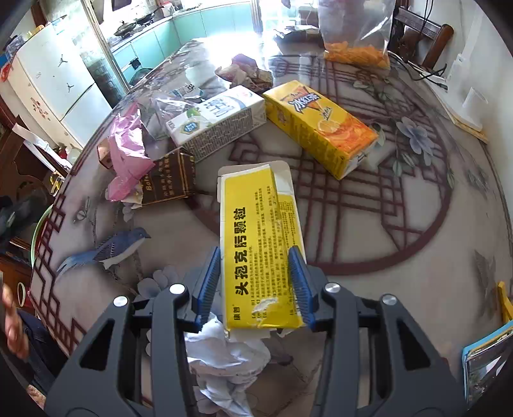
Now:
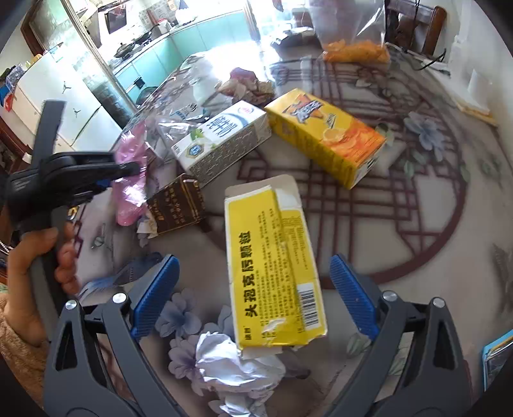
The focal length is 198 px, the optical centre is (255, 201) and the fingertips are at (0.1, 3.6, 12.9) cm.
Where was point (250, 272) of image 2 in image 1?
[243, 248]
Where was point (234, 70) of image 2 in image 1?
[236, 56]
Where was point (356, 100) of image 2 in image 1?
[352, 99]
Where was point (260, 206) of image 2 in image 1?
[257, 183]
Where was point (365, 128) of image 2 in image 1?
[359, 124]
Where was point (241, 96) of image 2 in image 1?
[240, 81]
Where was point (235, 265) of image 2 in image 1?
[227, 240]
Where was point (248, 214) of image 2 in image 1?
[244, 190]
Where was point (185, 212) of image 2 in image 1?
[176, 185]
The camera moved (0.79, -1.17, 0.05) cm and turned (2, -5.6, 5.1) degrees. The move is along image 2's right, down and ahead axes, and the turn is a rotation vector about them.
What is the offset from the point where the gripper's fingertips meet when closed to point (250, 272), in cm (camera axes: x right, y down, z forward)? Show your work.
Same point in image 1: (243, 248)
Lens distortion: too large to triangulate
Estimated depth ≈ 11.6 cm
Right of the camera ≈ -0.3 cm
Down from the camera ≈ 4.4 cm
Offset = (right, down, depth) - fingertips = (-0.3, 4.4, 11.6) - (0.1, 3.6, 12.9) = (-0.4, 0.8, -1.3) cm
Between the fingers? yes
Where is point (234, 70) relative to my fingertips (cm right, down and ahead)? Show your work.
Same point in image 1: (236, 56)
Lens distortion: too large to triangulate
Estimated depth ≈ 24.9 cm
Right of the camera ≈ -3.2 cm
Down from the camera ≈ -19.7 cm
Offset = (right, down, depth) - fingertips = (-3.2, -19.7, 24.9) - (0.1, 3.6, 12.9) = (-3.3, -23.3, 12.0) cm
Between the fingers? no
